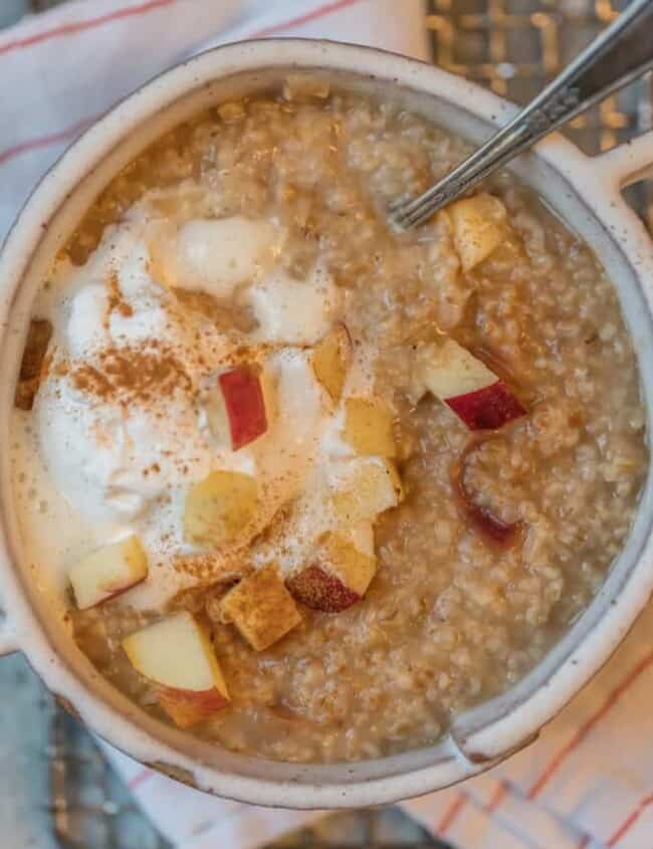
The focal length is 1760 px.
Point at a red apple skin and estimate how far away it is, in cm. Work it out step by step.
Pixel: (481, 511)
Endpoints: (456, 463), (505, 548)
Apparent size = √((505 - 456)² + (548 - 463)²) = 98 px
Actual size ≈ 1.7 cm
Distance = focal length · actual size / apparent size = 1760 · 1.7 / 98 = 30.5 cm
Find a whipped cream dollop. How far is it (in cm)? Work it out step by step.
Pixel: (162, 380)
Endpoints: (62, 579), (261, 223)
Apparent size = √((261 - 62)² + (579 - 223)²) = 408 px
Actual size ≈ 7.1 cm
Distance = focal length · actual size / apparent size = 1760 · 7.1 / 408 = 30.6 cm
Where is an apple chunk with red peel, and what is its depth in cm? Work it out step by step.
Pixel: (180, 667)
Endpoints: (152, 625), (210, 715)
Apparent size = √((210 - 152)² + (715 - 625)²) = 107 px
Actual size ≈ 1.9 cm
Distance = focal length · actual size / apparent size = 1760 · 1.9 / 107 = 31.3 cm
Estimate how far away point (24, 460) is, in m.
0.31
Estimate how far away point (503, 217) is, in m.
0.31
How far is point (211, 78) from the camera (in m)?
0.30
